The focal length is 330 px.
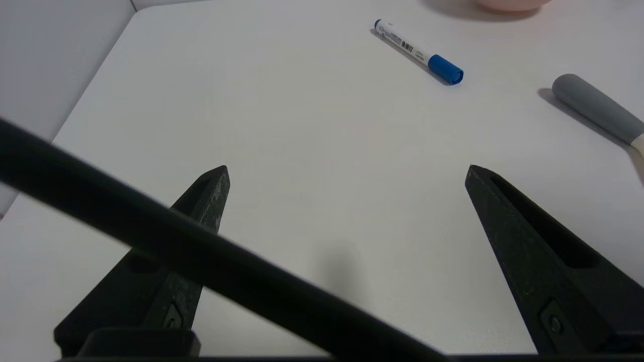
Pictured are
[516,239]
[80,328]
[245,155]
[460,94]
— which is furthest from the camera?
[460,94]

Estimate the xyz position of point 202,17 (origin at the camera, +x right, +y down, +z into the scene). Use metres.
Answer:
(-0.178, -0.249, 0.483)

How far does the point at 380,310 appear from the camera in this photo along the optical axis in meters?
0.200

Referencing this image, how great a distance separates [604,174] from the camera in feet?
0.822

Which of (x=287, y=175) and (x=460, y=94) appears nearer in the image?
(x=287, y=175)

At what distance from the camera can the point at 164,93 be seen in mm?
363

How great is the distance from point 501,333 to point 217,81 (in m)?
0.356

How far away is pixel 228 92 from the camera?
1.167 ft

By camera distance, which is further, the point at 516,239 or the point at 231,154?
the point at 231,154

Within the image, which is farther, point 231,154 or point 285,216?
point 231,154

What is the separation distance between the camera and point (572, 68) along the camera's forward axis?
339 mm

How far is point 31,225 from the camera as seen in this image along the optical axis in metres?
0.259

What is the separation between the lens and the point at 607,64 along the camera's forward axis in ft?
1.108

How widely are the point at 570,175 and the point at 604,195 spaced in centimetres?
2.5

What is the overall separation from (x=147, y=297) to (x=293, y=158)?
0.225 meters

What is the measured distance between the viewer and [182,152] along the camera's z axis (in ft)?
0.988

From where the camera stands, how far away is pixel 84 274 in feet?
0.749

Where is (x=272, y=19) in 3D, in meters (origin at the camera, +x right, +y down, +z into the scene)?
(-0.069, -0.234, 0.461)

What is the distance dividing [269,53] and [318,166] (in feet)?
0.659

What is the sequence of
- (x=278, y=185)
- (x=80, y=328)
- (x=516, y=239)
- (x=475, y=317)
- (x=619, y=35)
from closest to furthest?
(x=80, y=328), (x=516, y=239), (x=475, y=317), (x=278, y=185), (x=619, y=35)

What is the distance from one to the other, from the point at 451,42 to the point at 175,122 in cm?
32.9

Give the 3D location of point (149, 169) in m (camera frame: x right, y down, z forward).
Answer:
(-0.154, -0.012, 0.290)
